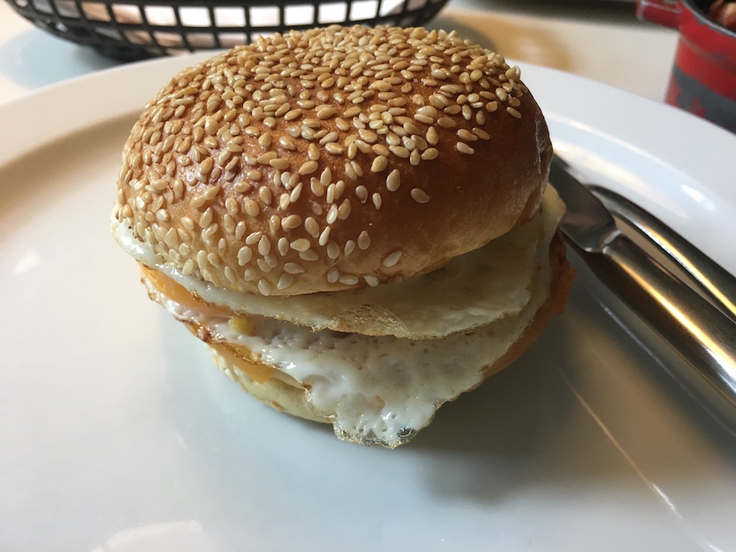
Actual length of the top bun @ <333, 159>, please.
It's about 10.3 cm long.
